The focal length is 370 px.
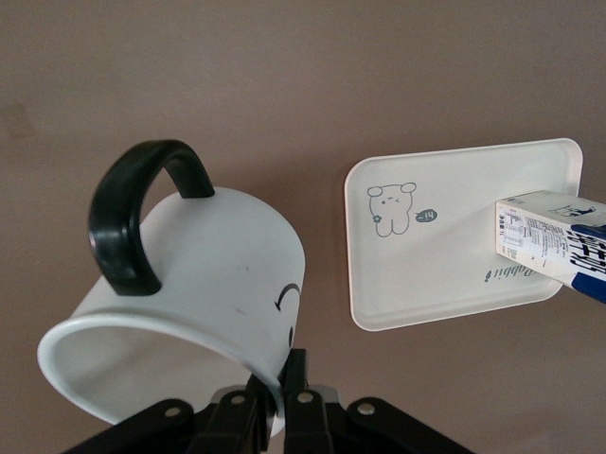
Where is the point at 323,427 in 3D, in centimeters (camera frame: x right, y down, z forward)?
(0.5, 5.2, 9.6)

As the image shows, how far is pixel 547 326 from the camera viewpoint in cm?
53.0

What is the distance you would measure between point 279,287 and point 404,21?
35.3 cm

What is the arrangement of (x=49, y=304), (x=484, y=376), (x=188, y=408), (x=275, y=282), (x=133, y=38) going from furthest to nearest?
1. (x=484, y=376)
2. (x=49, y=304)
3. (x=133, y=38)
4. (x=275, y=282)
5. (x=188, y=408)

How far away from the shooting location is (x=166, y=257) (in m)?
0.130

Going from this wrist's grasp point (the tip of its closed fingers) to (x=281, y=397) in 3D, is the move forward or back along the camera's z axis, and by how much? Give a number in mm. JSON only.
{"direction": "back", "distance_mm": 33}

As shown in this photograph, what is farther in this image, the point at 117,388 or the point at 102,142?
the point at 102,142

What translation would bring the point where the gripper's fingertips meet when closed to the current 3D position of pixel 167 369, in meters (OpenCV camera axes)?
(-0.058, 0.006, 0.016)

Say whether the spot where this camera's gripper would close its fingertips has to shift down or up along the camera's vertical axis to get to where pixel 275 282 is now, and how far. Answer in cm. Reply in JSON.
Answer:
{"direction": "up", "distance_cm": 4.2}

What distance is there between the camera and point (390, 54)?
387 millimetres

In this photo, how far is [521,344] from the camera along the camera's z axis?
0.531 metres

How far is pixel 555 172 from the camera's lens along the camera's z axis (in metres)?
0.457

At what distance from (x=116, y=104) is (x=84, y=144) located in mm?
51

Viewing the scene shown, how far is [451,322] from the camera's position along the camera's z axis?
497 mm

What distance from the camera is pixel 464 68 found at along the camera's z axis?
0.404m

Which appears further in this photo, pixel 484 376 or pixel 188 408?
pixel 484 376

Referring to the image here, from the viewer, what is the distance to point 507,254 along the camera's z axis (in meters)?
0.454

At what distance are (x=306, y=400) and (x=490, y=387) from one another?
0.540 metres

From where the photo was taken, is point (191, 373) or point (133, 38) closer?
point (191, 373)

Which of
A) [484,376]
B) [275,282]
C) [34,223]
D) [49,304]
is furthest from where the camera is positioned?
[484,376]

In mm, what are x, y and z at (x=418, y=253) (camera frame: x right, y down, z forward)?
(139, 28, 455)

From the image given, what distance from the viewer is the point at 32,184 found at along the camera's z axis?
0.362 m

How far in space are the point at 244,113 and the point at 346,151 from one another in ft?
0.382

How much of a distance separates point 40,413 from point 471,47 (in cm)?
64.7

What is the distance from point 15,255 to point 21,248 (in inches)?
0.41

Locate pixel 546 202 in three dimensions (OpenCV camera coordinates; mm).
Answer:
(278, -33, 420)

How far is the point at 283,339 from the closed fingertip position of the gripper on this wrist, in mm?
32
